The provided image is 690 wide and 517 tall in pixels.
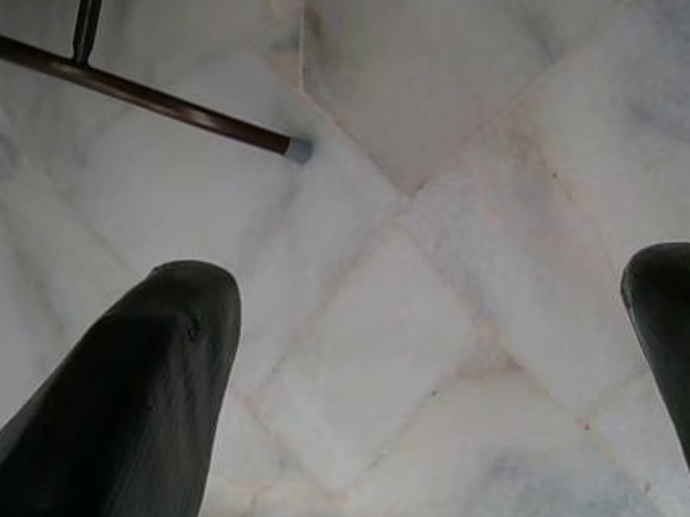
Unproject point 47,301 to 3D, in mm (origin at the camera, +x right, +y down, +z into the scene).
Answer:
(-357, 52, 828)

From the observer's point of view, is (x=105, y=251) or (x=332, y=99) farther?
(x=105, y=251)

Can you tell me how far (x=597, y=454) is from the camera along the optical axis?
608mm

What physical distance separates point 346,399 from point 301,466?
0.294 feet

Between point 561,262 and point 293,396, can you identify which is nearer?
point 561,262

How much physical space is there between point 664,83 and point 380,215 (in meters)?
0.293

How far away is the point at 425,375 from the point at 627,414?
194 mm

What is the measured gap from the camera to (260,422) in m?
0.719

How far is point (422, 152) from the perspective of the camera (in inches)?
25.56

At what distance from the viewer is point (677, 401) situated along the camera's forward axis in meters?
0.088

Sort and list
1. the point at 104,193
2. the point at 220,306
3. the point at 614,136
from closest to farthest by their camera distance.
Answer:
the point at 220,306, the point at 614,136, the point at 104,193

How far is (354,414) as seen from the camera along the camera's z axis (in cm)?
68.3

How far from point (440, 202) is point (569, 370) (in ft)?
0.666

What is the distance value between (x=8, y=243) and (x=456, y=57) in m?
0.587

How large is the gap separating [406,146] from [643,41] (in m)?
0.240

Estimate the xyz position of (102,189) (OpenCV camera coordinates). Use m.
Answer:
(-0.281, -0.080, 0.794)

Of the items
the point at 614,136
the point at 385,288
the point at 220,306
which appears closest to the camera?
the point at 220,306

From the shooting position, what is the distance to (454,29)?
63.3 cm

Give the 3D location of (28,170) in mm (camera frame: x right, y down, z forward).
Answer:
(-382, -107, 830)

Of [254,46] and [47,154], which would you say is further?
[47,154]

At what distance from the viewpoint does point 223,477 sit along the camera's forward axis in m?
0.736

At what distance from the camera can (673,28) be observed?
1.861 feet

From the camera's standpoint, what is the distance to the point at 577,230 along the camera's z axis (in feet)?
1.981
